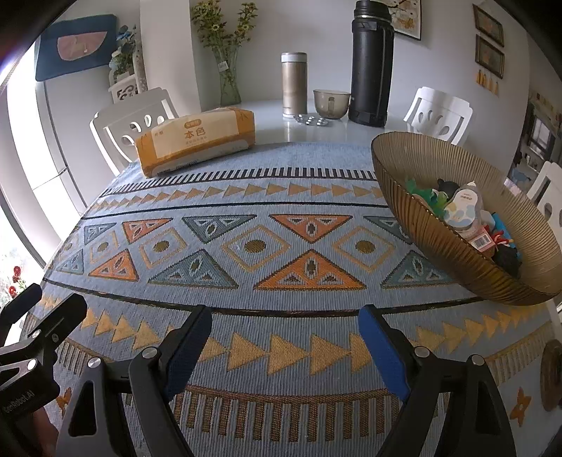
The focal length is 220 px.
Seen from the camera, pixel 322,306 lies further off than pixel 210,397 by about 4.3 cm.
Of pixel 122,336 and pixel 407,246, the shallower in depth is pixel 122,336.
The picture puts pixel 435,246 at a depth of 11.4 cm.
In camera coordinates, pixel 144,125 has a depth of 53.0 cm.
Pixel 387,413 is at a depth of 9.2 cm.
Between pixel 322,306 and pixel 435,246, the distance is 8.8 cm.
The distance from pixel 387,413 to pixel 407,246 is 14.8 cm.
